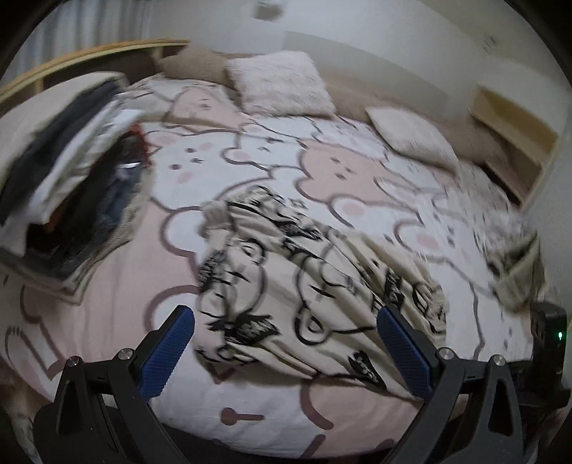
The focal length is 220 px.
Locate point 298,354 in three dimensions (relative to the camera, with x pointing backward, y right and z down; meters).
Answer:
(-0.189, 0.014, 0.105)

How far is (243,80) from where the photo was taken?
65.9 centimetres

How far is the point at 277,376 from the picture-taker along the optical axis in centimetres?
19.1

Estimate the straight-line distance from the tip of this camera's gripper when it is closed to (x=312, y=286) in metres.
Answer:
0.098

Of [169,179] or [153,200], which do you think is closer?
[153,200]

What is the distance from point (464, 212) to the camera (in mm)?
524

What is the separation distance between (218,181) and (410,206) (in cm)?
44.2

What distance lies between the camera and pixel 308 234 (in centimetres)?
26.5

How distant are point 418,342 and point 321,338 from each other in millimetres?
142

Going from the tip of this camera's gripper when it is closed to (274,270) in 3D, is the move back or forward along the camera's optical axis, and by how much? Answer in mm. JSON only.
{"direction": "forward", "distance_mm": 101}

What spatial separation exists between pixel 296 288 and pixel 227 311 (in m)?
0.073

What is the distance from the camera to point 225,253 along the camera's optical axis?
247 millimetres

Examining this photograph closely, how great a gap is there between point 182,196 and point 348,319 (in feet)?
1.055

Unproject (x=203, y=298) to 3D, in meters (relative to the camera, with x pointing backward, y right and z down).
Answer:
(-0.227, -0.089, 0.061)

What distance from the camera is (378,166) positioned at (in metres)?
0.584

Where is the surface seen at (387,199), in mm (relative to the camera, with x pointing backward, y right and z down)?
(-461, 240, -104)

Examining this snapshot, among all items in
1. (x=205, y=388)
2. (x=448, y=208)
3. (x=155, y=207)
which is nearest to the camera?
(x=205, y=388)

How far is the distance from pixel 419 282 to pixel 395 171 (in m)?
0.489

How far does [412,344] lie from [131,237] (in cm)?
33.2

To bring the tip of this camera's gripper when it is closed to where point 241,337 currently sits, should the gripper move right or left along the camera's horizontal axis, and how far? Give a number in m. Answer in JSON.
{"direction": "left", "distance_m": 0.039}

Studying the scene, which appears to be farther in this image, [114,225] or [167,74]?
[167,74]

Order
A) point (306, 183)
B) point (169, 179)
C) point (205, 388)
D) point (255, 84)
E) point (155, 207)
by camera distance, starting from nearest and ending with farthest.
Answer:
point (205, 388) → point (155, 207) → point (169, 179) → point (306, 183) → point (255, 84)

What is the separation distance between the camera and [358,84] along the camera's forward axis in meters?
0.889

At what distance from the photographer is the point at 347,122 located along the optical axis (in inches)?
33.55

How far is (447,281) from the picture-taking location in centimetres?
31.7

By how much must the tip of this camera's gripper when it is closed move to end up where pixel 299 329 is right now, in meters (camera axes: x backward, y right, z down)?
(-0.073, 0.016, 0.049)

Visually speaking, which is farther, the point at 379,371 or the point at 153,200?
the point at 153,200
